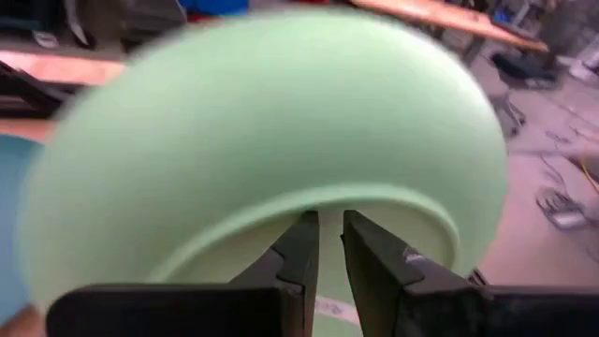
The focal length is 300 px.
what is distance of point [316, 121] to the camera around 3.7 inches
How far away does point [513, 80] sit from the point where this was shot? around 103.8 inches
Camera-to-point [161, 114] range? around 3.6 inches
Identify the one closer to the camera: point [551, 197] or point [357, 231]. point [357, 231]
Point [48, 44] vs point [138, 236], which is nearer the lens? point [138, 236]
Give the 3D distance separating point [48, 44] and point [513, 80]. around 139.0 inches
